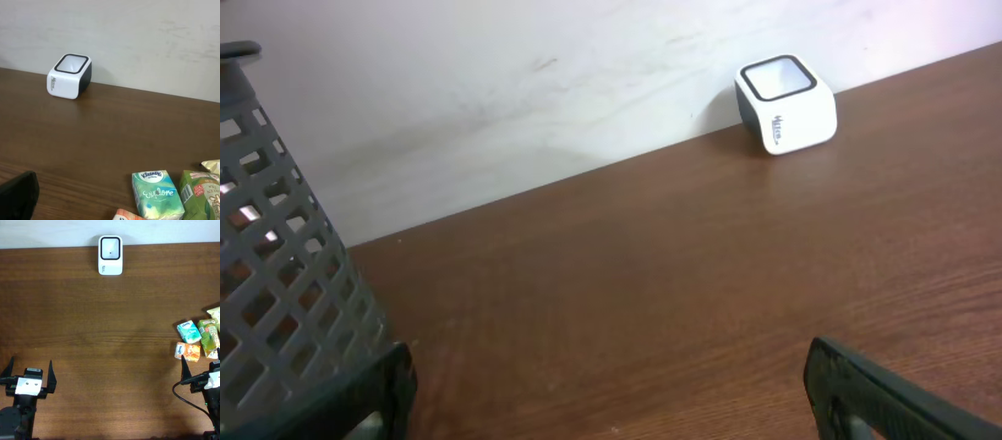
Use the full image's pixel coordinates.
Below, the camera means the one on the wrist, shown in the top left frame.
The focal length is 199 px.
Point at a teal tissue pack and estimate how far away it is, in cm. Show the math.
Position in the image: (153, 194)
Edge pixels: (135, 197), (178, 194)
Apparent span = √((178 − 135)² + (197 − 194)²) = 43 px
Actual span ≈ 5.9 cm
Depth = focal length × actual span ÷ apparent span = 199 × 5.9 ÷ 43 = 27.3 cm
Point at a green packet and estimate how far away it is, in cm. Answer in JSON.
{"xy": [205, 194], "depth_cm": 24.1}
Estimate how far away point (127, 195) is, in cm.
29.0
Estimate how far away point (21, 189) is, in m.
0.08
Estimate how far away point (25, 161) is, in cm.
32.6
